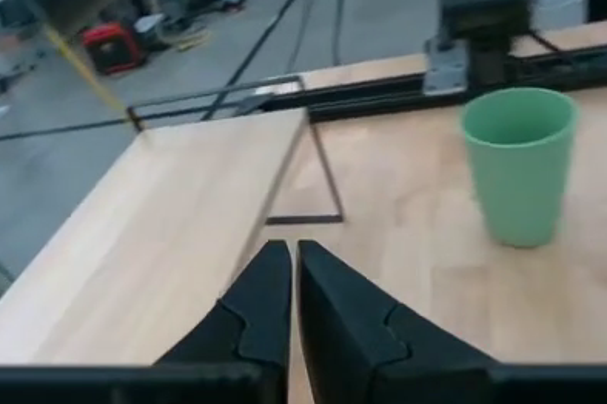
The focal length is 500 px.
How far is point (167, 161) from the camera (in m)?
0.485
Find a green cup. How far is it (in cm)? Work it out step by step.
Position in the image: (518, 121)
Opposite edges: (519, 88), (519, 245)
Apparent size = 245 − 88 = 157 px
Actual size ≈ 13.7 cm
Distance = focal length × actual size / apparent size = 500 × 13.7 / 157 = 43.6 cm
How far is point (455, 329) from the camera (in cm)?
40.1
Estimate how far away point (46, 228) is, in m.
2.452
